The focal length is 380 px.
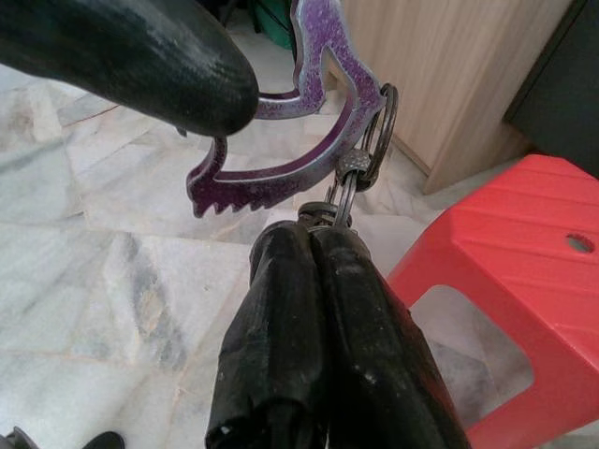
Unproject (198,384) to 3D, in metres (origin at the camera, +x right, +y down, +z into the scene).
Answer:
(-0.198, 0.332, 0.745)

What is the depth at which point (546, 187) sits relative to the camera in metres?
0.522

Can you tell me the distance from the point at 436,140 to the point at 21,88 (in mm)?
1399

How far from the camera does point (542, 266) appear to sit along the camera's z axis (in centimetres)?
44.2

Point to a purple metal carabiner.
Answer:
(289,155)

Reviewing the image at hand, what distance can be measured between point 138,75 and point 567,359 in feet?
1.571

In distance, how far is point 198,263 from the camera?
0.917 meters

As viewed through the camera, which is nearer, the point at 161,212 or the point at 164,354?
the point at 164,354

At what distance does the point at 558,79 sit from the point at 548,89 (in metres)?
0.025

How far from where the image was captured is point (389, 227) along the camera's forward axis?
1.006 metres

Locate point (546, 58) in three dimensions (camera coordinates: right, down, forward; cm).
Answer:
(54.4, -35.1, 82.2)

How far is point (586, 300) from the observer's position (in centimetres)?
41.7

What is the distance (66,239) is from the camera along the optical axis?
3.149 ft

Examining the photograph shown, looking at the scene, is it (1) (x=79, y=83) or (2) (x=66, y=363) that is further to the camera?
(2) (x=66, y=363)

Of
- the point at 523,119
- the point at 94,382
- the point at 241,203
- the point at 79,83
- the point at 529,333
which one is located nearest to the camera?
the point at 79,83

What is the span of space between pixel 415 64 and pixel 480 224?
610 mm

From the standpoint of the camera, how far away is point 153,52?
0.070 metres

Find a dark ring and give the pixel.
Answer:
(379,130)

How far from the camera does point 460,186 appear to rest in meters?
1.110
